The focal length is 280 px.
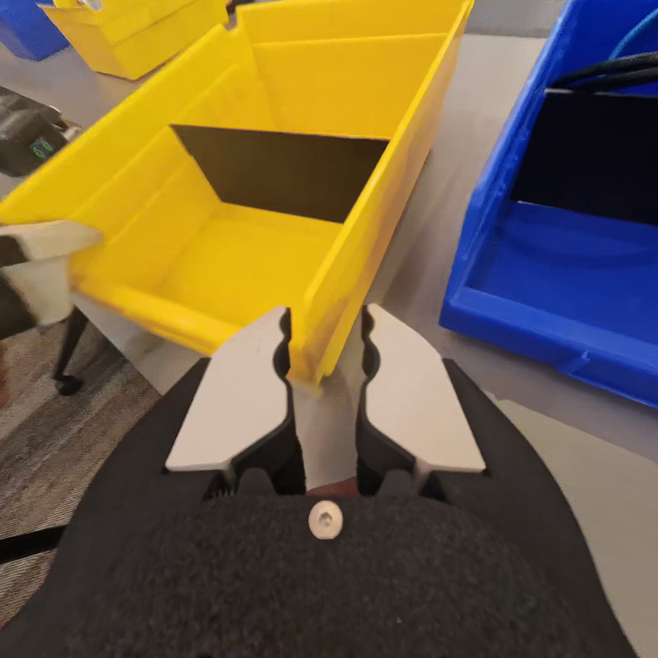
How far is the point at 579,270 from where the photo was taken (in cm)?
19.3

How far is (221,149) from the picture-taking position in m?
0.226

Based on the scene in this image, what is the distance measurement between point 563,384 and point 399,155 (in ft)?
0.533

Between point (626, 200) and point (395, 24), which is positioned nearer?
point (626, 200)

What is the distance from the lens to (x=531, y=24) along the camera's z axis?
361 millimetres

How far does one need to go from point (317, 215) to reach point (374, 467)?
0.730ft

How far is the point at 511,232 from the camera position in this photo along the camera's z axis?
8.54 inches

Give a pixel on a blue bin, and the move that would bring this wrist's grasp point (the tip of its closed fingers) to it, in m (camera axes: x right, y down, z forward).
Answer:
[551,284], offset (0.156, -0.021, 0.048)

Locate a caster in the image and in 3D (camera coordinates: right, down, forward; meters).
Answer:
[69, 385], at (-0.930, 0.203, 0.988)

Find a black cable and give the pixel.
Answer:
(612, 71)

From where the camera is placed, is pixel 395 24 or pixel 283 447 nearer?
pixel 283 447

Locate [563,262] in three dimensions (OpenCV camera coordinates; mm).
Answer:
(168, -48, 198)

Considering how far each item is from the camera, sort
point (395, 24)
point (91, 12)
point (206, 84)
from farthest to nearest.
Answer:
point (91, 12) → point (206, 84) → point (395, 24)

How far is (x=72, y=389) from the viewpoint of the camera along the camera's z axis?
1002mm

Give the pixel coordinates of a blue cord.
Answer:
(633, 32)

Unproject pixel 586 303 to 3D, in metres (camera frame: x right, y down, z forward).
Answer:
(0.170, -0.017, 0.182)

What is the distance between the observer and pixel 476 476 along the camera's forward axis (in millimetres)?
60

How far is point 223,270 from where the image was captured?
0.807 ft

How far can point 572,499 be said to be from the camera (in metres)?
0.139

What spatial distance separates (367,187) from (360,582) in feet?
0.447

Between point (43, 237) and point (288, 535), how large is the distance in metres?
0.215
